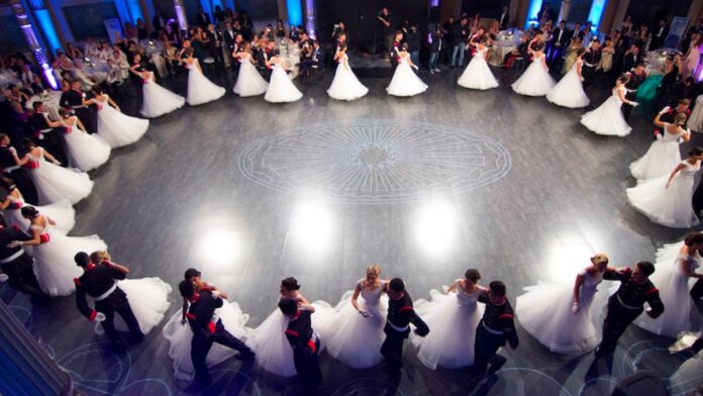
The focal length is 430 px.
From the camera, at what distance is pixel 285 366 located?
415 cm

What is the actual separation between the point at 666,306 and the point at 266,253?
15.4 ft

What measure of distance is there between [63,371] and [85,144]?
548 centimetres

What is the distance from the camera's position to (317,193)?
702 cm

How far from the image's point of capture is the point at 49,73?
1080 cm

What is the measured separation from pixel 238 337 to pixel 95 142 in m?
5.62

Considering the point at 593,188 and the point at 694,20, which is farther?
the point at 694,20

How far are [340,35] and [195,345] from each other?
8.74 m

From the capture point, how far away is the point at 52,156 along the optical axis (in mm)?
7230

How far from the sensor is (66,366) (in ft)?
14.6

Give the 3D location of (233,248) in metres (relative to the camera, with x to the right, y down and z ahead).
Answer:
(-1.65, 0.70, 5.95)

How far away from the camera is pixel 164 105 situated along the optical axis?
32.6 ft

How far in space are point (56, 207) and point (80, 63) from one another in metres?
5.80

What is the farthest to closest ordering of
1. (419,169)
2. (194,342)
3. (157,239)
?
(419,169) > (157,239) > (194,342)

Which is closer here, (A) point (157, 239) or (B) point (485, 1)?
(A) point (157, 239)

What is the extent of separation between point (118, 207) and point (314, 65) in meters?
7.03

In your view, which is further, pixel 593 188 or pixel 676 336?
pixel 593 188

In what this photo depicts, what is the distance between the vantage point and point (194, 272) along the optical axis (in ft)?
12.7

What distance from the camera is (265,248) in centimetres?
593

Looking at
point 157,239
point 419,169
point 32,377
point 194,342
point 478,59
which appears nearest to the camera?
point 32,377

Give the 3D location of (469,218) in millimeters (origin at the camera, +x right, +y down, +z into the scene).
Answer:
(1759, 310, 6359)

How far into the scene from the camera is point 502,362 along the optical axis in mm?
4102

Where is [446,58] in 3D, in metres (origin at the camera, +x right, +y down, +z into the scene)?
(2.89, -4.23, 12.86)
